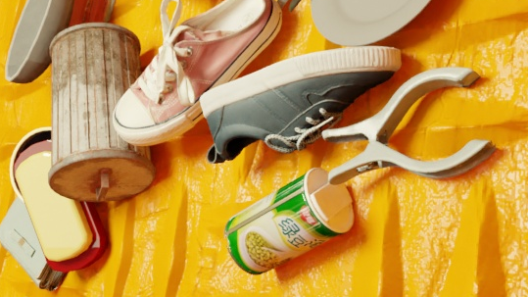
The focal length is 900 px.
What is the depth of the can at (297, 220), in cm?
89.4
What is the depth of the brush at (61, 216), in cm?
116.5
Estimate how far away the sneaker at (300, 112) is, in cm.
91.4
